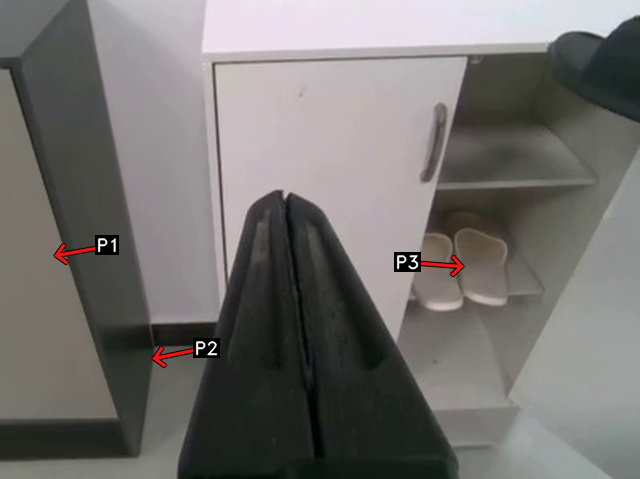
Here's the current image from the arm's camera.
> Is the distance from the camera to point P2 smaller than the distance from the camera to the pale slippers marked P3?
No
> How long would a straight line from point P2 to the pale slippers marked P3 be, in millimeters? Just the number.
756
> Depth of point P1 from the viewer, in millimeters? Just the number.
690
